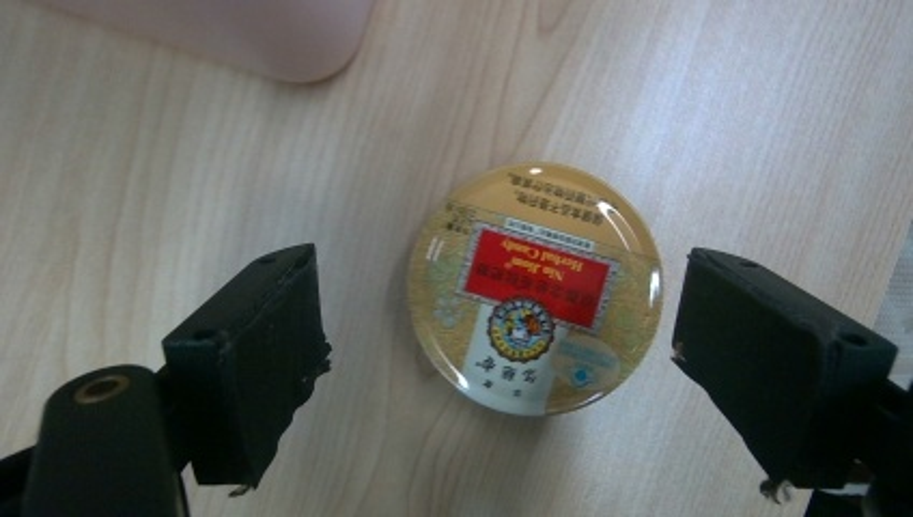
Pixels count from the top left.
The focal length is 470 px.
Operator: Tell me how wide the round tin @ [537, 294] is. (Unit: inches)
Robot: About 2.7 inches.
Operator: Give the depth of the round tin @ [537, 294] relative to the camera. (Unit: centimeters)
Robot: Depth: 12.7 centimeters.
